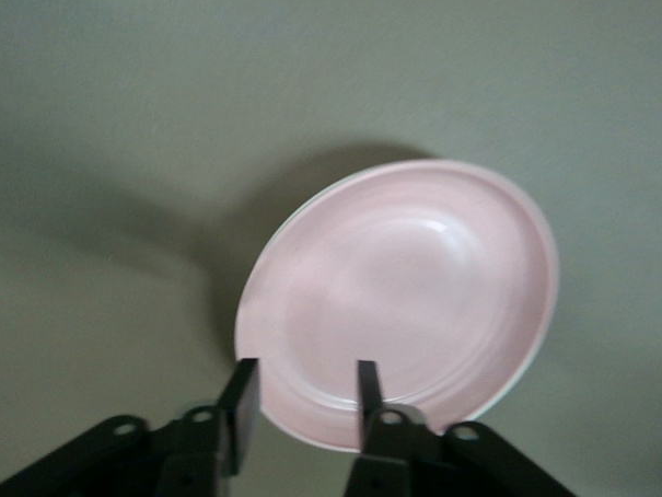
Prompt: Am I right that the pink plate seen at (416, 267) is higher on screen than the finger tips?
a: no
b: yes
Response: b

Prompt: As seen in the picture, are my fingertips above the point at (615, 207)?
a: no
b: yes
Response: a

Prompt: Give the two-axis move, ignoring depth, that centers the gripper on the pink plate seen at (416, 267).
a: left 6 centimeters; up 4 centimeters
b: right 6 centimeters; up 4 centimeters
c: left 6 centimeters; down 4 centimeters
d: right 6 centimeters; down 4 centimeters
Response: b

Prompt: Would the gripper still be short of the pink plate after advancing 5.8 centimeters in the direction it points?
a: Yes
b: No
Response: a

